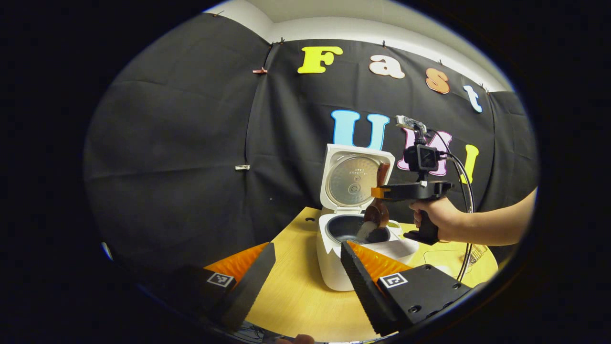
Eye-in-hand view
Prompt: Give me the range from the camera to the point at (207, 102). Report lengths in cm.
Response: 54.3 cm.

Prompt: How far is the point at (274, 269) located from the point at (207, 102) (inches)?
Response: 33.3 in.

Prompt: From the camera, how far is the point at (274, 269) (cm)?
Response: 38.5 cm.

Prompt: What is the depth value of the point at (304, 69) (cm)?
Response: 77.6 cm.

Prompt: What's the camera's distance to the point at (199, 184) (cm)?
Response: 60.9 cm.

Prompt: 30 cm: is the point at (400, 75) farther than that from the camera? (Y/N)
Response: Y.

